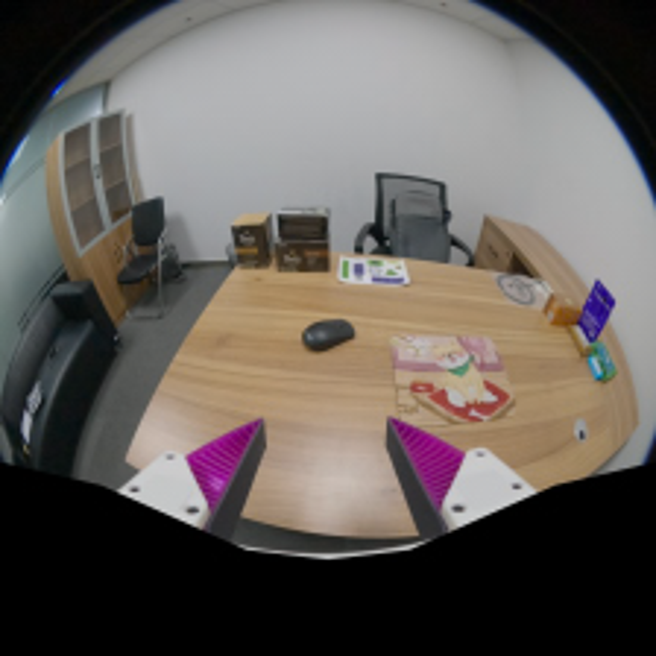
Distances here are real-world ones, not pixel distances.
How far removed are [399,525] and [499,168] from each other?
2.069 m

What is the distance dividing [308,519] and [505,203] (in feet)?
7.036

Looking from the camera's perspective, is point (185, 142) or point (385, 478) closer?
point (385, 478)

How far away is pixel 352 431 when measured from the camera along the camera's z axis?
1.261 feet

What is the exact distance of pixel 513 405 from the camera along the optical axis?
39.1cm

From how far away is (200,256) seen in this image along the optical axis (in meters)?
2.116

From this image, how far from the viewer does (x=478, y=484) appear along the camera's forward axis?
7.1 cm

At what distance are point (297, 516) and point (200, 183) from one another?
221.4 cm

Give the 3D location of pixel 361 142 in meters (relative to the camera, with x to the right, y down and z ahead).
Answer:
(0.221, -1.228, 1.365)

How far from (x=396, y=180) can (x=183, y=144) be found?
1.693 metres

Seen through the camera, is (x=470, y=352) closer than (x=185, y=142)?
Yes

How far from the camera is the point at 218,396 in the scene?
0.428 m

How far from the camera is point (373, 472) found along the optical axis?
333 mm

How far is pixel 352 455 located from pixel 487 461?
0.997 ft

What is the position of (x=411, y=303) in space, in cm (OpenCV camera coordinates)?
(20.6, -5.9, 61.4)

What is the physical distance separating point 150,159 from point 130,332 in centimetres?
153.2

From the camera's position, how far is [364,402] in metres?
0.423

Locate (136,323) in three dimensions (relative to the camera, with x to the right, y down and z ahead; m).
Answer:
(-1.533, -0.025, 1.614)

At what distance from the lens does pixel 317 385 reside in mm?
450

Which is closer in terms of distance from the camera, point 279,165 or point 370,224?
point 370,224

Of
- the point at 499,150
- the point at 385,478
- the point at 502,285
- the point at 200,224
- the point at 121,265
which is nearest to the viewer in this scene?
the point at 385,478

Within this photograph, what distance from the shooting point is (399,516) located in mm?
277

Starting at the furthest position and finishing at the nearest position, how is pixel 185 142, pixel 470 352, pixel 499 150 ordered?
pixel 185 142
pixel 499 150
pixel 470 352
